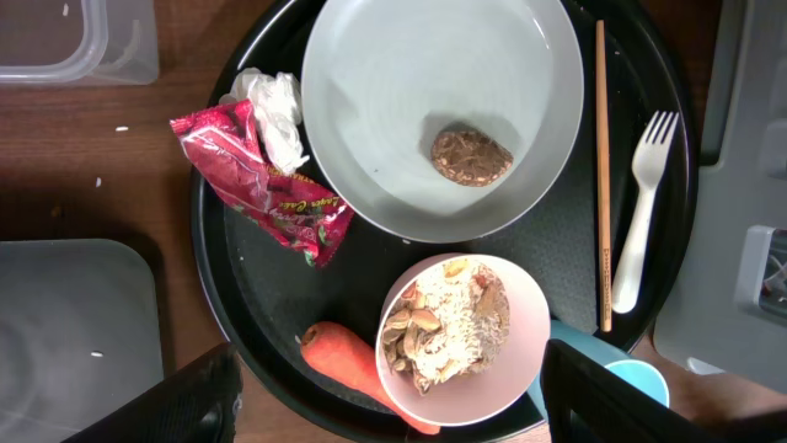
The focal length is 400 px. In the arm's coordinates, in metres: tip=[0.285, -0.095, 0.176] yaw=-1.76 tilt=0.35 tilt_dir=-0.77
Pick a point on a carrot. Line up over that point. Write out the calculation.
Carrot: at (337, 355)
Spot straight below the gripper: (342, 228)
Offset right in the image ≈ -0.006 m
Offset up in the image ≈ -0.079 m
Image right, in the arm's axes = (cos(yaw), sin(yaw)) = (cos(-1.76), sin(-1.76)) = (-0.188, -0.982)
Image up, in the arm's axes = (-sin(yaw), cos(yaw)) = (0.982, -0.188)
Move = offset right × image right + offset up × image up = -0.006 × (-0.188, -0.982) + (-0.079) × (0.982, -0.188) = (-0.076, 0.021) m
Goal = tip + move = (0.285, -0.095) + (-0.076, 0.021) = (0.209, -0.074) m
Distance to move = √((-0.076)² + 0.021²) = 0.079 m
Lined up before the move (within 0.02 m)? 0.079 ≥ 0.02, so no
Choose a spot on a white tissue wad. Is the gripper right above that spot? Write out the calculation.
White tissue wad: at (272, 92)
Spot straight below the gripper: (342, 228)
Offset right in the image ≈ -0.039 m
Offset up in the image ≈ 0.081 m
Image right, in the arm's axes = (cos(yaw), sin(yaw)) = (cos(-1.76), sin(-1.76)) = (-0.188, -0.982)
Image up, in the arm's axes = (-sin(yaw), cos(yaw)) = (0.982, -0.188)
Move = offset right × image right + offset up × image up = -0.039 × (-0.188, -0.982) + 0.081 × (0.982, -0.188) = (0.087, 0.023) m
Goal = tip + move = (0.285, -0.095) + (0.087, 0.023) = (0.372, -0.072) m
Distance to move = √(0.087² + 0.023²) = 0.090 m
Lined up (within 0.02 m)? 0.090 ≥ 0.02, so no
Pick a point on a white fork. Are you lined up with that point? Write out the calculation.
White fork: at (652, 153)
Spot straight below the gripper: (342, 228)
Offset right in the image ≈ 0.237 m
Offset up in the image ≈ 0.050 m
Image right, in the arm's axes = (cos(yaw), sin(yaw)) = (cos(-1.76), sin(-1.76)) = (-0.188, -0.982)
Image up, in the arm's axes = (-sin(yaw), cos(yaw)) = (0.982, -0.188)
Move = offset right × image right + offset up × image up = 0.237 × (-0.188, -0.982) + 0.050 × (0.982, -0.188) = (0.005, -0.242) m
Goal = tip + move = (0.285, -0.095) + (0.005, -0.242) = (0.290, -0.337) m
Distance to move = √(0.005² + (-0.242)²) = 0.242 m
Lined up (within 0.02 m)? 0.242 ≥ 0.02, so no
